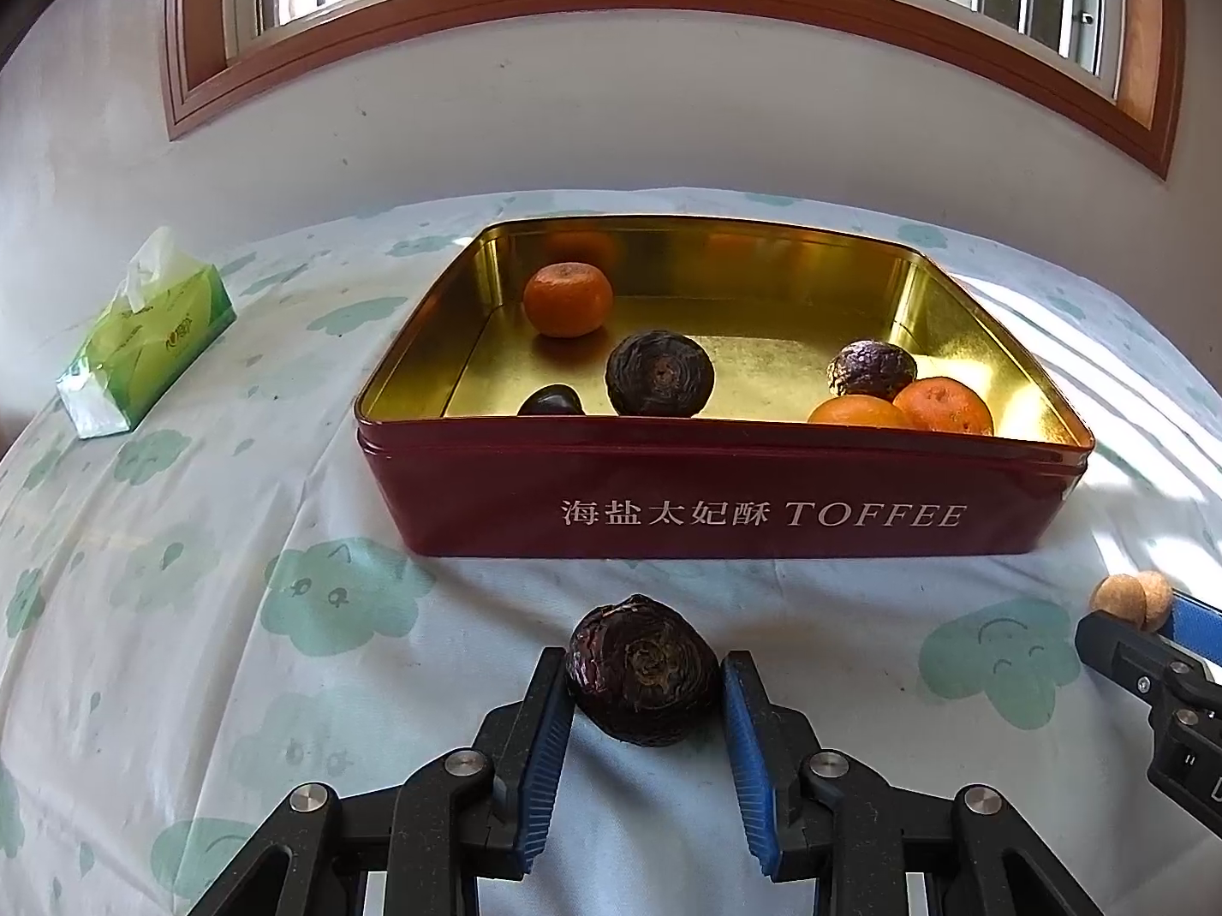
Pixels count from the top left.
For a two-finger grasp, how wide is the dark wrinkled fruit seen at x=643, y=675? 3.4 centimeters, roughly.
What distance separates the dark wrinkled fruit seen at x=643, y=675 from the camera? About 10.5 centimeters from the camera.
